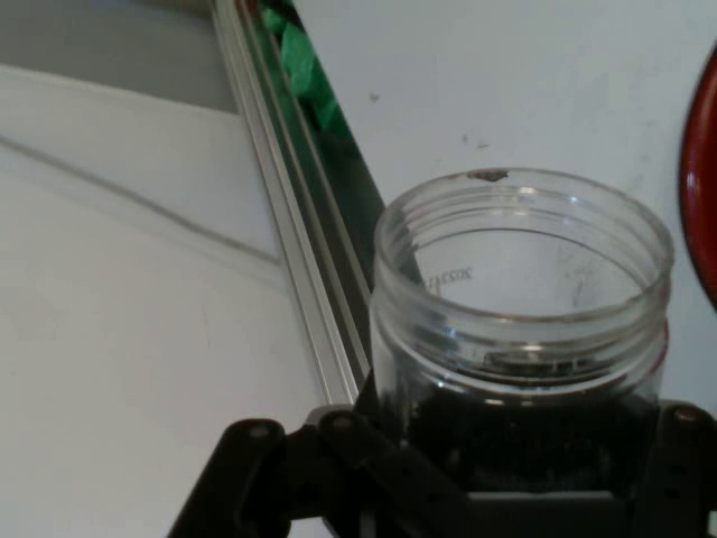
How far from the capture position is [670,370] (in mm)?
292

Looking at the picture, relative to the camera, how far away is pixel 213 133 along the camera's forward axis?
838 mm

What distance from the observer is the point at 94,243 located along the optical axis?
25.54 inches

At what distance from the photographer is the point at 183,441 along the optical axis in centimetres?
54.9

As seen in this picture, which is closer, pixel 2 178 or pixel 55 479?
pixel 55 479

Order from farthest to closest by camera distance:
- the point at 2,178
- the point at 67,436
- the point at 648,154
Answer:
the point at 2,178
the point at 67,436
the point at 648,154

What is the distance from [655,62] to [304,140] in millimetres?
505

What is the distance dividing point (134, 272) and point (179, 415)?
6.16 inches

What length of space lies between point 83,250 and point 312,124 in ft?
1.020

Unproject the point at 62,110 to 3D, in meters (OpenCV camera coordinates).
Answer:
(-0.326, -0.175, 0.753)

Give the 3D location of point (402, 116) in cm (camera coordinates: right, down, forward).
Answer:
(3.2, -11.3, 50.0)

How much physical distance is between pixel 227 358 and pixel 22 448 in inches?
7.25

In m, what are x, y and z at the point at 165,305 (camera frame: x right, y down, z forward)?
(-0.180, 0.034, 0.634)

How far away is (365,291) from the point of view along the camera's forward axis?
24.44 inches

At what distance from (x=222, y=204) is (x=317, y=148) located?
0.412ft

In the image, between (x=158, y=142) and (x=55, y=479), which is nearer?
(x=55, y=479)

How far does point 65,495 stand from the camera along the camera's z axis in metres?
0.483

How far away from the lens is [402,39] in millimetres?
509

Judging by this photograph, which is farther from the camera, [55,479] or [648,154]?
[55,479]

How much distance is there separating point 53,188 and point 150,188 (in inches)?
3.77

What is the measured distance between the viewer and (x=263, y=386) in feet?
2.026

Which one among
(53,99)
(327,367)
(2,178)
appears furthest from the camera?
(53,99)

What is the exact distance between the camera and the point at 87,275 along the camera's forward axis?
622 mm
